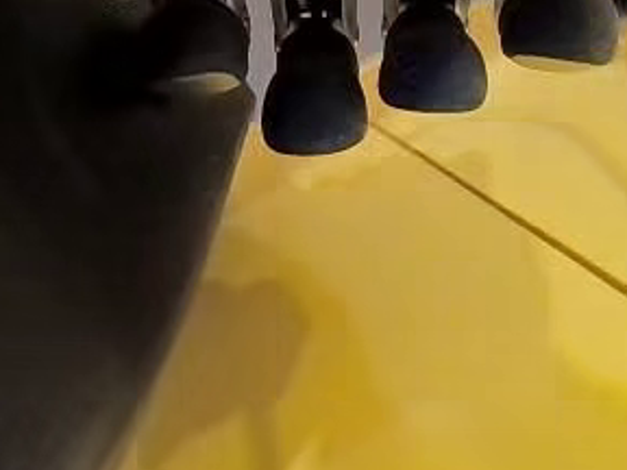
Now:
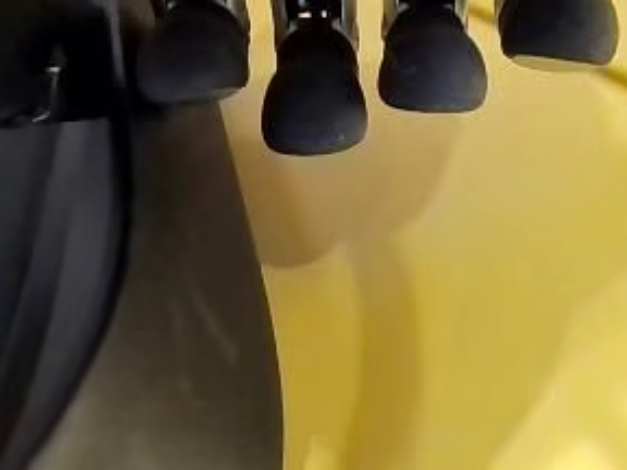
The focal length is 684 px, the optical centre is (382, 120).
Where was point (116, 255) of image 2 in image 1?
on the gripper
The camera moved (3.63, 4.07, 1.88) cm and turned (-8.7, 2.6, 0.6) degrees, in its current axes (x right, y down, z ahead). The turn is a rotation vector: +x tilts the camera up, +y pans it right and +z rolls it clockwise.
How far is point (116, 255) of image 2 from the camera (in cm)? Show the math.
Match in image 1: it moves with the camera, so can't triangulate
Estimated depth ≈ 8.4 cm
